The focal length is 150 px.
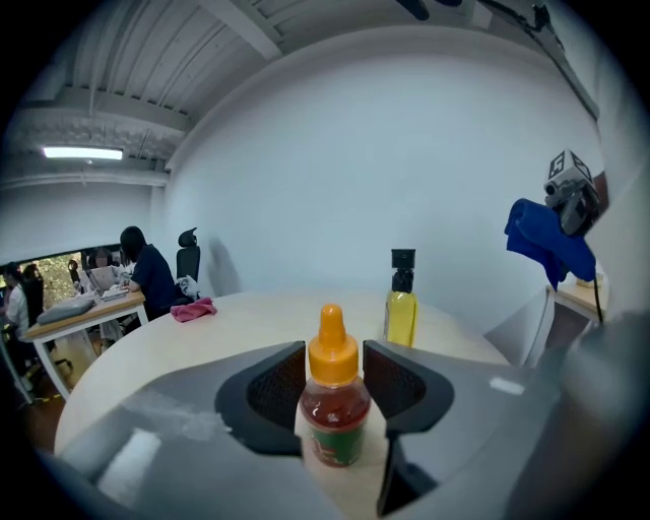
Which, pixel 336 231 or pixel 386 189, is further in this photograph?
pixel 336 231

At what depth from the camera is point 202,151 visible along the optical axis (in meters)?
1.244

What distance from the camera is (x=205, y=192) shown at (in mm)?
1265

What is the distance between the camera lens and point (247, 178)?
3.362 ft

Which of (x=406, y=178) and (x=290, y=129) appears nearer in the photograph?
(x=406, y=178)

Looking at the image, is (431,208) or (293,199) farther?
(293,199)

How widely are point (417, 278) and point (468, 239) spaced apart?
332mm

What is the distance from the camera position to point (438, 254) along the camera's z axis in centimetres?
66.4

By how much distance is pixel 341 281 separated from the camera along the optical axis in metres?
0.869

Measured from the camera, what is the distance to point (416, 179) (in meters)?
0.651

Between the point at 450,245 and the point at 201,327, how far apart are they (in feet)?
3.452

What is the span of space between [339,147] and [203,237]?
156.0 cm

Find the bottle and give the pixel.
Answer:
(332,412)

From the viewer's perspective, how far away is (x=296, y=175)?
87.9 cm

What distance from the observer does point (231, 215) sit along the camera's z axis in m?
1.141

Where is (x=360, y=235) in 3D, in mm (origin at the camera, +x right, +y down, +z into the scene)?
(175, -141, 797)

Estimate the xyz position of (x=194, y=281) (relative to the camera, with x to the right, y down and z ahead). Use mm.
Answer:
(-1083, 166, 1018)

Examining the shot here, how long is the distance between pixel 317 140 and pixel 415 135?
0.567 meters
